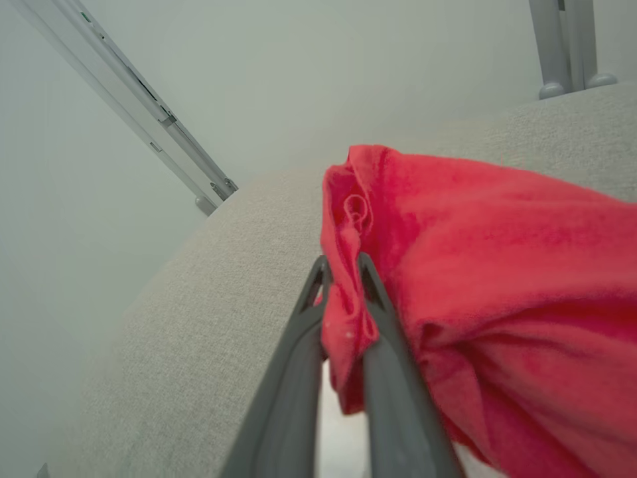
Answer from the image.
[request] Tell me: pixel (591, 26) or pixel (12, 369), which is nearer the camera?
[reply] pixel (591, 26)
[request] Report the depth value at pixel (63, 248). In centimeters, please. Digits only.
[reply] 82.8
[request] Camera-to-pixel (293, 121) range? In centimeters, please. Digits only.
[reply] 86.8
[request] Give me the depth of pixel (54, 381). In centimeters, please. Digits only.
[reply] 76.9
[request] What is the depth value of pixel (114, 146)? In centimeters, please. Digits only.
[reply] 94.1
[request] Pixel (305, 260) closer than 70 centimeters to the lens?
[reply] Yes.
